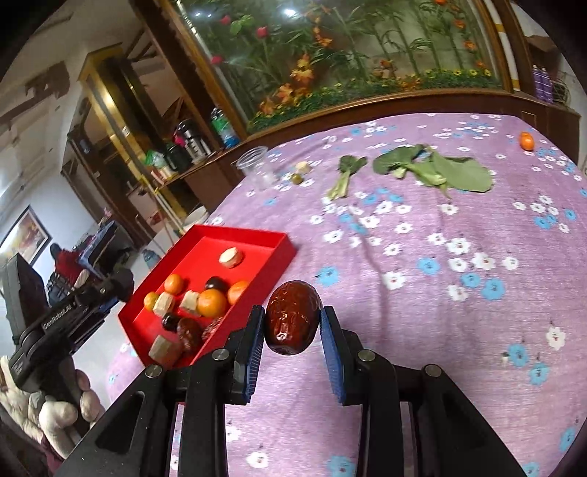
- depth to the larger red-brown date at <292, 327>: 4.2 in
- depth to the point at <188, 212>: 82.5 in
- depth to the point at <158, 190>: 71.6 in
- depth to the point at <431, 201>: 9.6 in
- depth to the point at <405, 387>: 2.5 in
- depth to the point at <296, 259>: 11.1 in
